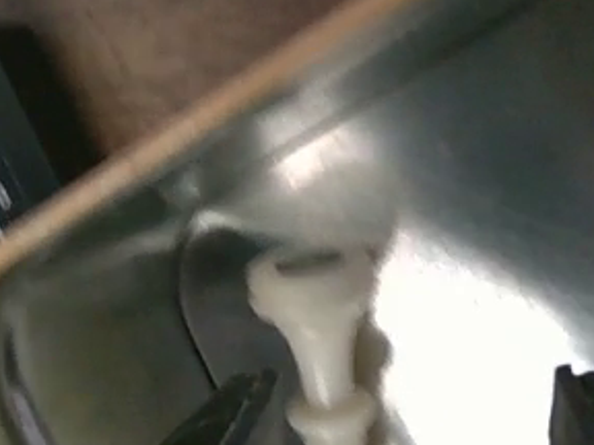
Is pixel [60, 223] more distant from the camera than 6.6 cm? Return a boolean. True
Tell me the distance between the camera and pixel [186, 375]. Answer in a sentence. Along the camera's viewing axis, pixel [186, 375] is 14.8 cm out.
Tell me how far into the scene pixel [29, 423] sits, measured from the camera. Answer in a sentence. The camera sees pixel [29, 423] at a depth of 11.3 cm.
What depth would a depth sensor at the camera report for pixel [376, 231]? Answer in a sentence. The camera is separated from pixel [376, 231] by 13.5 cm.
Does the gap between the lens and pixel [401, 392] exceed 7.9 cm? Return a boolean. True
